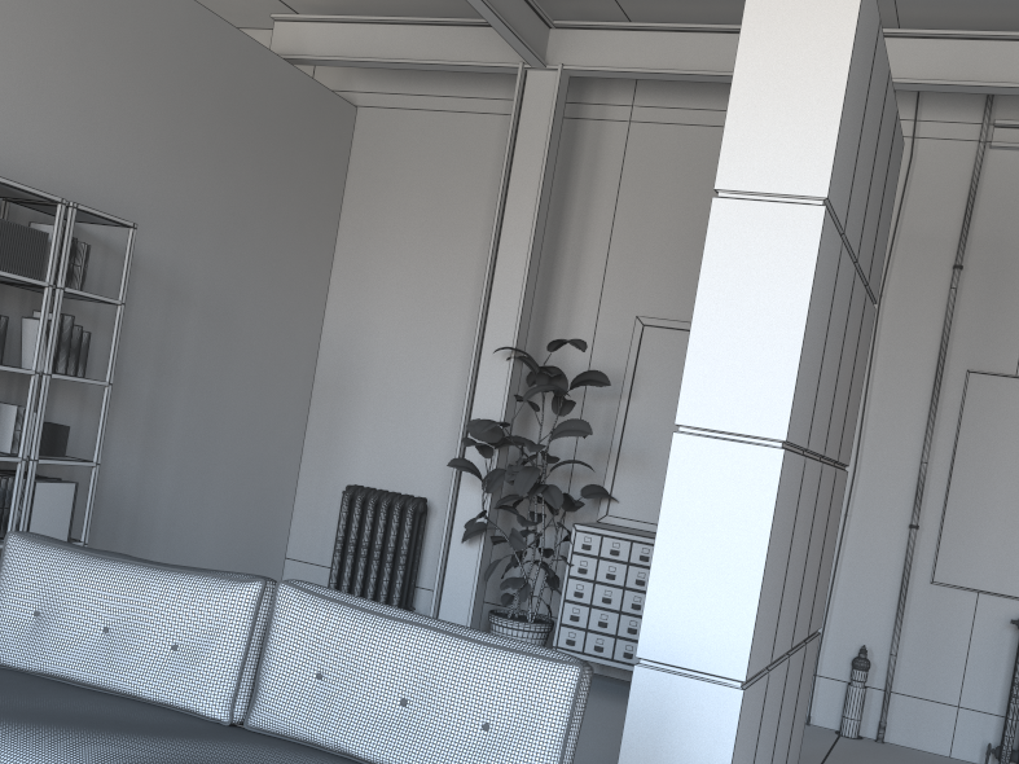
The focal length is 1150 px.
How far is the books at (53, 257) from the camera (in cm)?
567.4
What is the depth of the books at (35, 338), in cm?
576.2
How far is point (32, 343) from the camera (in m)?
5.651
